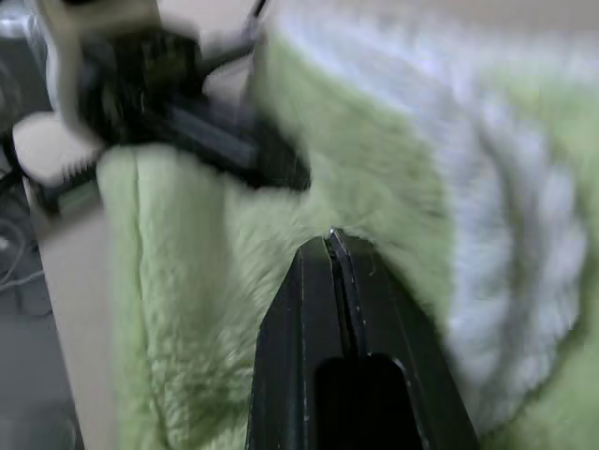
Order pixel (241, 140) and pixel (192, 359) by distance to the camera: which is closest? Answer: pixel (192, 359)
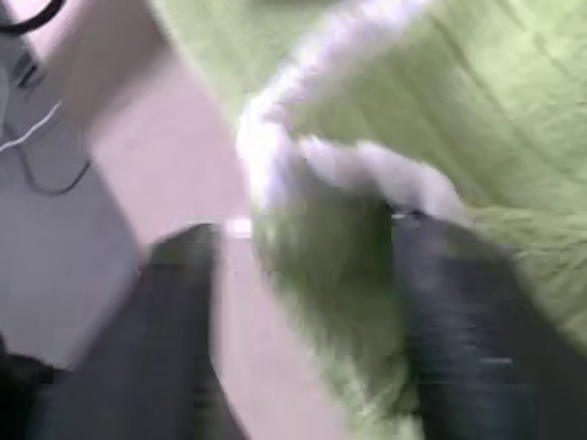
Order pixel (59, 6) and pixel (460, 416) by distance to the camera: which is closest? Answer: pixel (460, 416)
